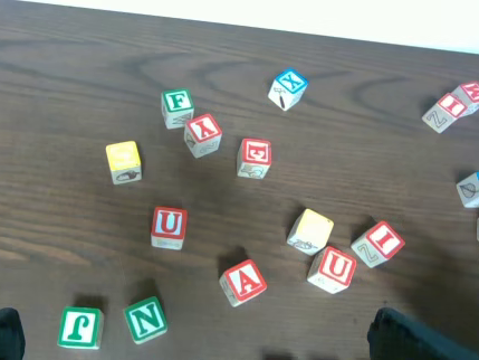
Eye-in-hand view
Closer to the TCP: the plain cube @ column 308, row 236 or the block @ column 241, row 280?
Answer: The block.
How far should I advance the hand so its fingertips are level with the baseball-face cube @ column 202, row 134?
Answer: 30.2 centimetres.
Give the lateral move that would center the gripper on the baseball-face cube @ column 202, row 134.
Answer: 0.9 centimetres to the right.
